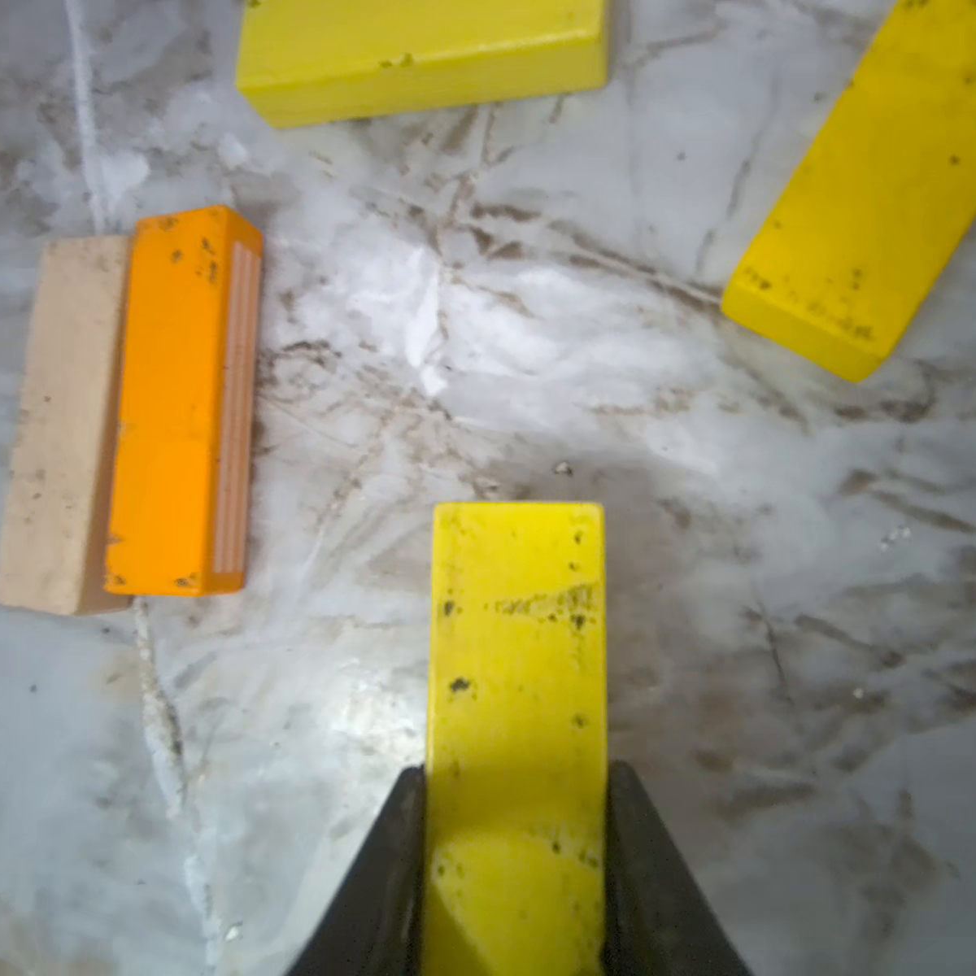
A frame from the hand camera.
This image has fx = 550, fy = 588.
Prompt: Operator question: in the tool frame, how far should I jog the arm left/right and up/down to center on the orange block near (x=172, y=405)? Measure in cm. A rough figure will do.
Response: 8 cm left / 5 cm up

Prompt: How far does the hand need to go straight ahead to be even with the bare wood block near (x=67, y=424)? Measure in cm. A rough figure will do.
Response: about 7 cm

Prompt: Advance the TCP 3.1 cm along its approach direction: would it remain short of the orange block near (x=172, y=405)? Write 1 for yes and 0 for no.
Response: 1

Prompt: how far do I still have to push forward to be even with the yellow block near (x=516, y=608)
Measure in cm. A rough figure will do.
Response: about 1 cm

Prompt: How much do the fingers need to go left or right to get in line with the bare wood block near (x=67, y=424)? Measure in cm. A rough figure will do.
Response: 11 cm left

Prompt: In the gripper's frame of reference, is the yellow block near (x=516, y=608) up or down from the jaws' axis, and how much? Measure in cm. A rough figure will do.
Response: 3 cm up

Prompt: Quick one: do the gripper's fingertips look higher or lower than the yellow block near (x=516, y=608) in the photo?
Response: lower

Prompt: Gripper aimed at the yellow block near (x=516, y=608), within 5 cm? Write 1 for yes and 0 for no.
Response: 1

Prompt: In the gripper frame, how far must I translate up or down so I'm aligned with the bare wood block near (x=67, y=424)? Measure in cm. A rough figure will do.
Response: 4 cm up

